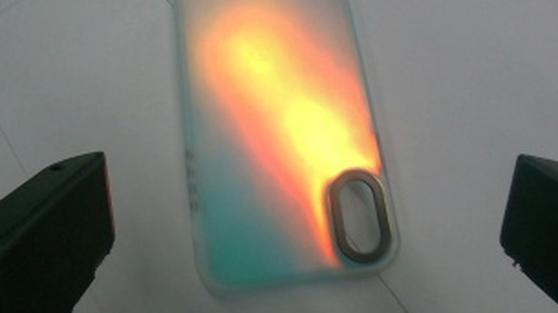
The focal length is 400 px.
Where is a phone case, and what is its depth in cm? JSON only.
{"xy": [280, 136], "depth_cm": 16.2}
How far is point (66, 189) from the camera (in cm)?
7.5
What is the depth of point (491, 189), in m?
0.153
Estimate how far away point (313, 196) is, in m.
0.154
